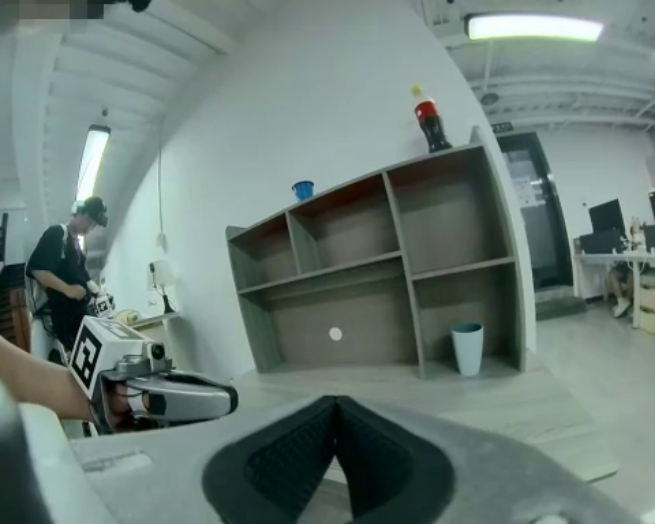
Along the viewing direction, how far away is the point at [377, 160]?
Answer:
Around 63.0 centimeters.
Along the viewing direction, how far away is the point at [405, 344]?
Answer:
Around 59.1 centimeters.
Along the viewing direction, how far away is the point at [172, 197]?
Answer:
Around 127.9 centimeters.
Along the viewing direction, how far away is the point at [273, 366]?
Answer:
Around 77.9 centimeters.
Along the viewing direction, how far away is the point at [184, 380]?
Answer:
Around 17.7 centimeters.
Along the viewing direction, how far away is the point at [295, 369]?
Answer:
Around 71.8 centimeters.
